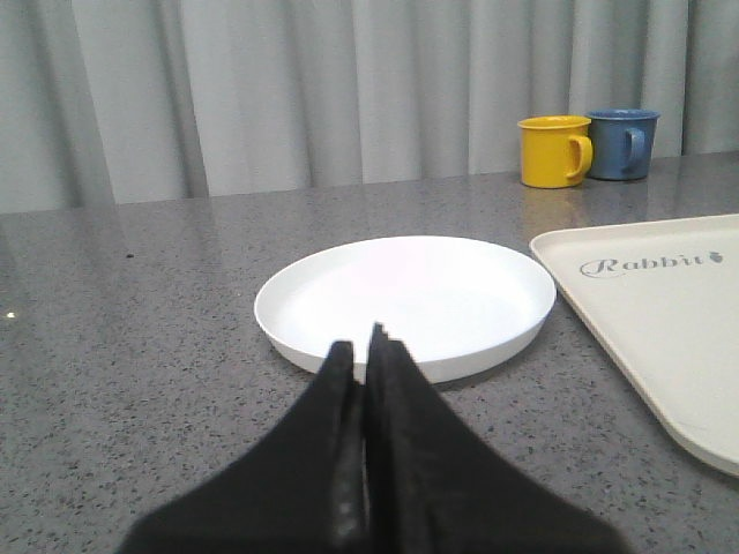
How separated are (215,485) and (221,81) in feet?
2.19

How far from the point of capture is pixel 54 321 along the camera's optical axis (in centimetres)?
40.5

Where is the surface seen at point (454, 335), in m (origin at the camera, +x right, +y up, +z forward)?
(0.049, -0.049, 0.333)

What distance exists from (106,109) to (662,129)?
0.68 m

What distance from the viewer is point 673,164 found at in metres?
0.67

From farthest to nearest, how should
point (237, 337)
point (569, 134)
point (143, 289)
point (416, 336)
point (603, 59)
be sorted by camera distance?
point (603, 59) > point (569, 134) > point (143, 289) > point (237, 337) > point (416, 336)

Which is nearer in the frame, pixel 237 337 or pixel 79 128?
pixel 237 337

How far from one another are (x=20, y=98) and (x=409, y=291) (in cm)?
56.2

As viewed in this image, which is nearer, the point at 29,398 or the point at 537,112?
the point at 29,398

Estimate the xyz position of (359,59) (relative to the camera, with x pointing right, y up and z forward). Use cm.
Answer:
(-1.3, 22.7, 67.3)

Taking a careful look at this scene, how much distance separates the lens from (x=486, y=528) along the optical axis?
5.8 centimetres

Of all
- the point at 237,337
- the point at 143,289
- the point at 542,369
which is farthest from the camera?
the point at 143,289

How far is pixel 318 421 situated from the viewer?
0.08m

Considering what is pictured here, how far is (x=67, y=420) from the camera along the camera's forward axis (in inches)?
11.30

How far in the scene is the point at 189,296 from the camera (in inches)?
16.82

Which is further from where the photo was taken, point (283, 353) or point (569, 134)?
point (569, 134)

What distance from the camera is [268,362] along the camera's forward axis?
32.4cm

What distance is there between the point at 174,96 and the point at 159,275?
0.31 m

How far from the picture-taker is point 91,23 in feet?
2.13

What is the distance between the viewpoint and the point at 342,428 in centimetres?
8.4

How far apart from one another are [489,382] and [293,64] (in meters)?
0.51

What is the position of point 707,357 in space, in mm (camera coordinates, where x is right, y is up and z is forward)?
(166, -52, 282)
